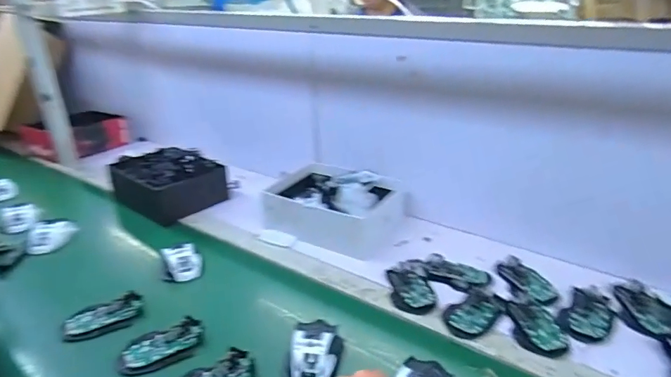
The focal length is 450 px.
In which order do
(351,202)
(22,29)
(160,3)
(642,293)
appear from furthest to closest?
(160,3) > (22,29) > (351,202) > (642,293)

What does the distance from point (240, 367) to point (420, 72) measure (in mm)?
616

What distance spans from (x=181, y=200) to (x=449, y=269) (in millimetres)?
641

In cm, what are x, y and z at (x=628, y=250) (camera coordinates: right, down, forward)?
(66.8, 14.0, 101.5)

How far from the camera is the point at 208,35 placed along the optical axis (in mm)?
1431

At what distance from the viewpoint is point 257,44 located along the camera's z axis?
1445mm

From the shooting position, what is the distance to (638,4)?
2.305 meters

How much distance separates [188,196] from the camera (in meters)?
1.057

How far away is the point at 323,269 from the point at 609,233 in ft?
2.234

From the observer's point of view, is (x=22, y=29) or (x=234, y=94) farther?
(x=234, y=94)

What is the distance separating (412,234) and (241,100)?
876 millimetres

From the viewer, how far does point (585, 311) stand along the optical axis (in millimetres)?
675

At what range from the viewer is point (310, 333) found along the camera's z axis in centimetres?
61.3

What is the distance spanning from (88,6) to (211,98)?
466 millimetres

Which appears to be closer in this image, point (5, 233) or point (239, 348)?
point (239, 348)

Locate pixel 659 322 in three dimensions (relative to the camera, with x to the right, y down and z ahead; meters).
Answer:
(0.465, 0.193, 0.640)

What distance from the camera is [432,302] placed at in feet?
2.296

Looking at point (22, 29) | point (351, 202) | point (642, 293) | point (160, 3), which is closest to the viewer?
point (642, 293)

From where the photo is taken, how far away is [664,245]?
3.202ft

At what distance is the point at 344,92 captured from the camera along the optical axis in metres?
0.955

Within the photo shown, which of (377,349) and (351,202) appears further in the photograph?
(351,202)

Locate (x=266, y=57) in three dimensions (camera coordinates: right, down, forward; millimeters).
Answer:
(-228, -431, 1463)

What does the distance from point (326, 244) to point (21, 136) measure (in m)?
1.084
